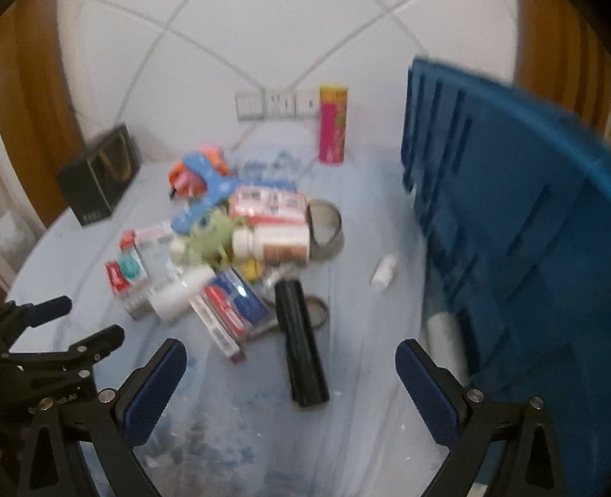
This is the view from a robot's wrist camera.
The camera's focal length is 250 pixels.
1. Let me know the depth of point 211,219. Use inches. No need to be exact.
Approximately 13 inches.
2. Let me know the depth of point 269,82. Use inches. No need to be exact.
Approximately 23 inches.
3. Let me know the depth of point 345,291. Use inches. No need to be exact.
Approximately 14 inches.
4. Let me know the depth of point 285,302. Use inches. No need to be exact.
Approximately 11 inches.
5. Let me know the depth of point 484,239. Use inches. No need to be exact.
Approximately 7 inches.
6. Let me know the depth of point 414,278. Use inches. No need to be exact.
Approximately 14 inches.
